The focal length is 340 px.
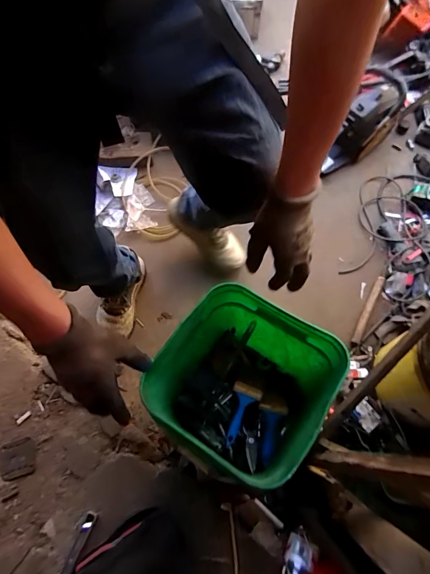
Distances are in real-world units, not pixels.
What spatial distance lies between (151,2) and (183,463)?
882 mm

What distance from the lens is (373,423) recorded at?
825 millimetres

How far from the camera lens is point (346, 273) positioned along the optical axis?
1077 millimetres

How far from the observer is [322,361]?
0.716m

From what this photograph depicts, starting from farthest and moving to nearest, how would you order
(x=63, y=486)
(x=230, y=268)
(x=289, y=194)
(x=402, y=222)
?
(x=402, y=222) → (x=230, y=268) → (x=63, y=486) → (x=289, y=194)

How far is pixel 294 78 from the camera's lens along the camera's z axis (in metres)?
0.387

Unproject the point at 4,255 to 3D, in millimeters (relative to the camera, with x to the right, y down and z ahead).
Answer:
(-215, -32, 348)

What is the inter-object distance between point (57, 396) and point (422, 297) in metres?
1.045

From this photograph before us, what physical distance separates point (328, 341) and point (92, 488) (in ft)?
2.067

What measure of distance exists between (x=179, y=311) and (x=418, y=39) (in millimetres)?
1473

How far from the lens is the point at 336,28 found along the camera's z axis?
34.0 cm

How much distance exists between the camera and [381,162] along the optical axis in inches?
49.63

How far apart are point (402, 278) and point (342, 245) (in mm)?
209

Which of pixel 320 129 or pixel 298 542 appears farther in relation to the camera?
pixel 298 542

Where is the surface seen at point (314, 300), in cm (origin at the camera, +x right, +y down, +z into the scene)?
(30.5, 4.0, 103.5)

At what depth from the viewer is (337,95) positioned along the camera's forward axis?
371 millimetres

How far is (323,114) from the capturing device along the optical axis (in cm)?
38.5

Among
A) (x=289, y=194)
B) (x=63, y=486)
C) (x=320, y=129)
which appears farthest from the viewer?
(x=63, y=486)

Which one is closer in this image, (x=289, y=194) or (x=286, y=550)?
(x=289, y=194)

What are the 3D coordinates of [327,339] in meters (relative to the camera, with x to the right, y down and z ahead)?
(0.212, 0.099, 0.638)

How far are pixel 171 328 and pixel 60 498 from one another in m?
0.485

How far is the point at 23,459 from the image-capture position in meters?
0.812
